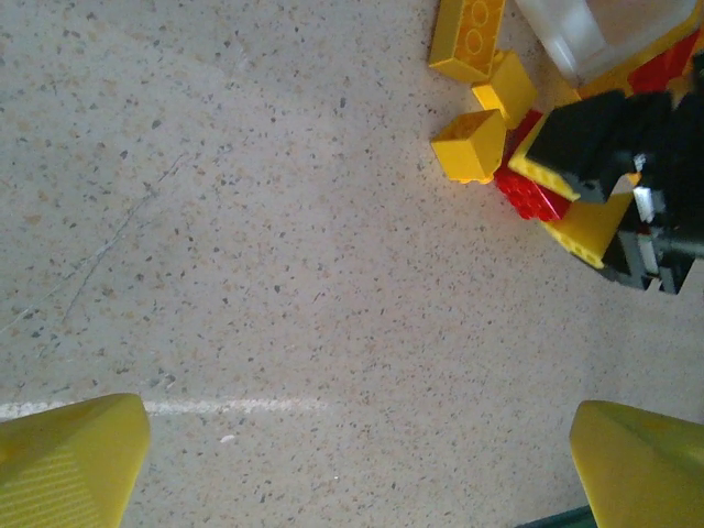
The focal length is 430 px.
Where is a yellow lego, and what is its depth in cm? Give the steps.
Position in the image: (468, 24)
Opposite edges: (434, 31), (495, 43)
Apparent size = sqrt((495 - 434)**2 + (43 - 31)**2) = 62 px
Physical size ~ 3.7 cm
Distance = focal length * physical size / apparent size = 430 * 3.7 / 62 = 25.7 cm
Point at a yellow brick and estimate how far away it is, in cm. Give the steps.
Position in the image: (468, 149)
Opposite edges: (432, 146), (503, 146)
Apparent size = 503 - 432 = 71 px
Physical size ~ 4.1 cm
Distance = focal length * physical size / apparent size = 430 * 4.1 / 71 = 24.8 cm
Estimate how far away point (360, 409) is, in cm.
27.3
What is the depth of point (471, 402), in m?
0.33
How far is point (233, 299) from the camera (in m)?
0.22
